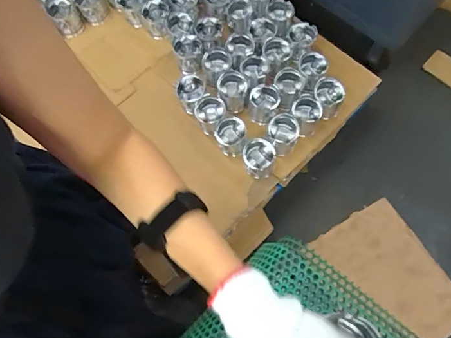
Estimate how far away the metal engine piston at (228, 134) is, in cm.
113.3
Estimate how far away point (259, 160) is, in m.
1.06
